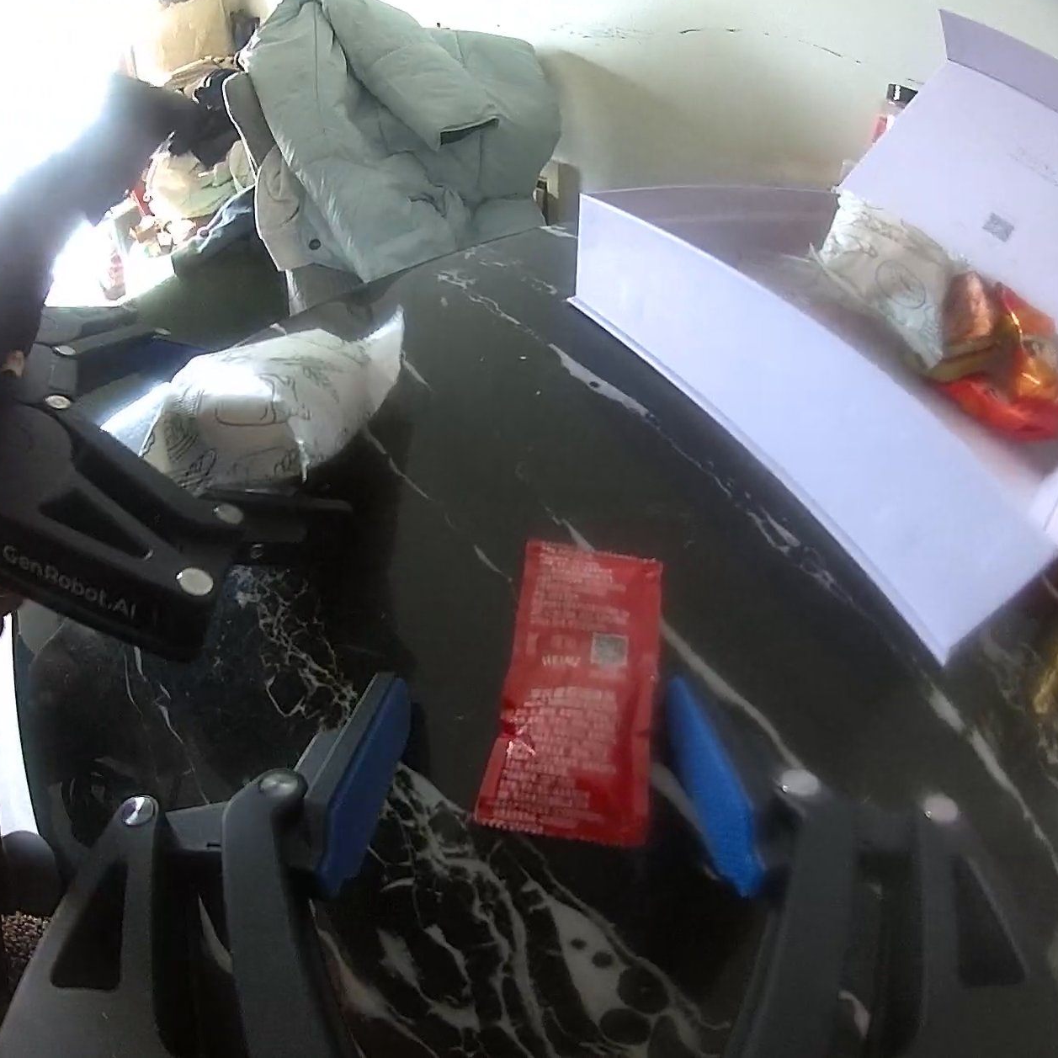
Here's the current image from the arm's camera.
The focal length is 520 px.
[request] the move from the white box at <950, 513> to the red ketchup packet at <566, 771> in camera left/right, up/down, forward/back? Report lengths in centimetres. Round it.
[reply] 11 centimeters left; 6 centimeters down; 0 centimeters forward
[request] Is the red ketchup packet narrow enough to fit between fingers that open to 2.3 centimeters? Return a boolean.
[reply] False
